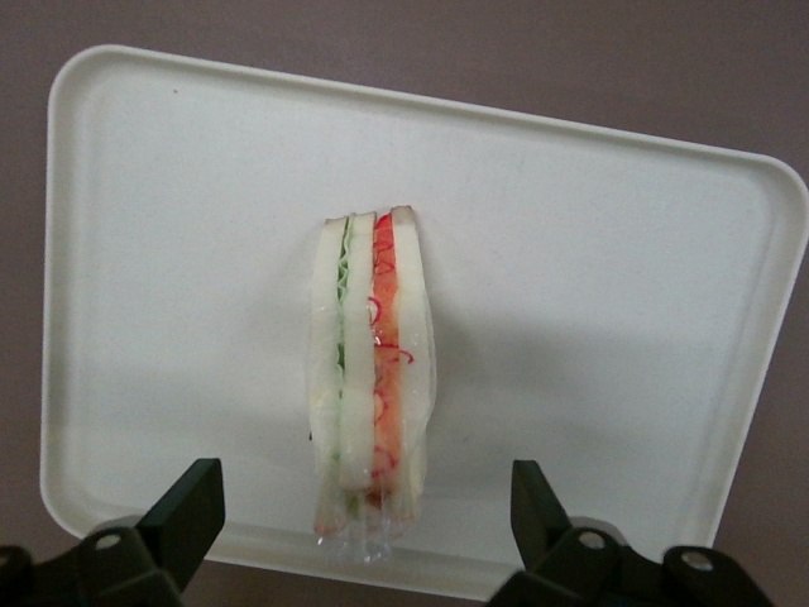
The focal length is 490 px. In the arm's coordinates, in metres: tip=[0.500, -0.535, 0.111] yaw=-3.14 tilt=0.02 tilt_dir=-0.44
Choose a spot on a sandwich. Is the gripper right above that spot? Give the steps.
Sandwich: pixel (371, 380)
Going straight down, the gripper lands at: (374, 452)
Offset right in the picture ≈ -0.003 m
Offset up in the picture ≈ 0.020 m
Picture right, in the arm's axes = (cos(yaw), sin(yaw)) = (cos(-3.14), sin(-3.14)) = (-1.000, -0.002)
Picture up, in the arm's axes = (-sin(yaw), cos(yaw)) = (0.002, -1.000)
Move = offset right * picture right + offset up * picture up = -0.003 * (-1.000, -0.002) + 0.020 * (0.002, -1.000) = (0.003, -0.020) m
Target = tip + move = (0.500, -0.535) + (0.003, -0.020) = (0.503, -0.555) m
Distance to move = sqrt(0.003^2 + (-0.020)^2) = 0.02022 m
Lined up (within 0.02 m)? 0.02022 >= 0.02, so no
